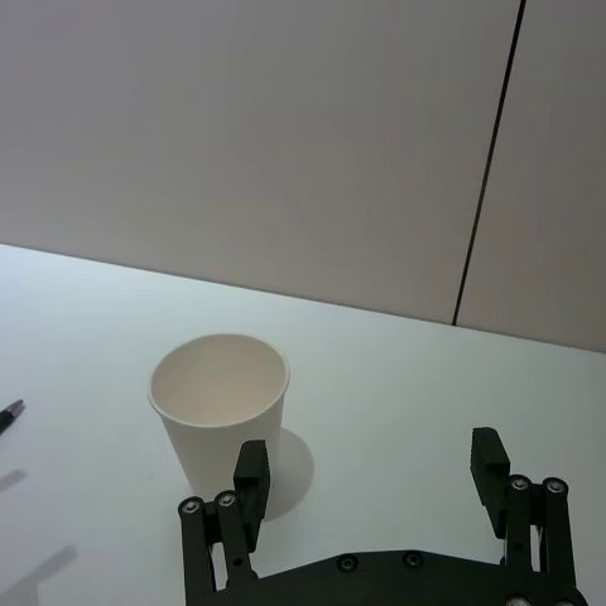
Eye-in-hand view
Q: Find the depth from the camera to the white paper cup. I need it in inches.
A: 14.3 inches.
